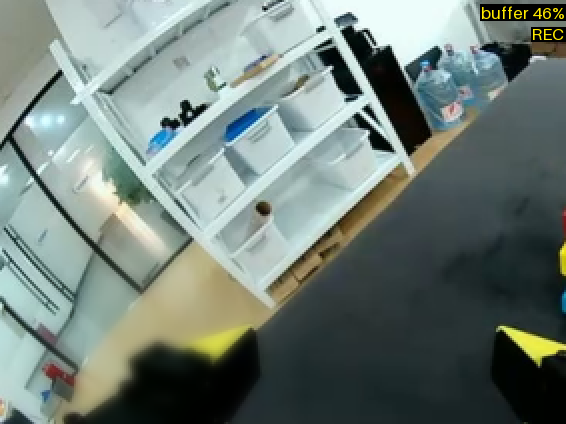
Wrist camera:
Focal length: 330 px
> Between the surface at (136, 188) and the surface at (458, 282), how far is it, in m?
3.04 m.
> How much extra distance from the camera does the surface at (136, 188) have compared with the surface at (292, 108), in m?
1.34 m.
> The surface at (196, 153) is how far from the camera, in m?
1.82 m.
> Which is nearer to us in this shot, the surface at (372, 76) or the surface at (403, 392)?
The surface at (403, 392).
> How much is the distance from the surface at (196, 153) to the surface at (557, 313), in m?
1.83 m.
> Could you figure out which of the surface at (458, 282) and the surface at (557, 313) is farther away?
The surface at (458, 282).
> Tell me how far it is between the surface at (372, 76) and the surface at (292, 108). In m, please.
0.56 m.
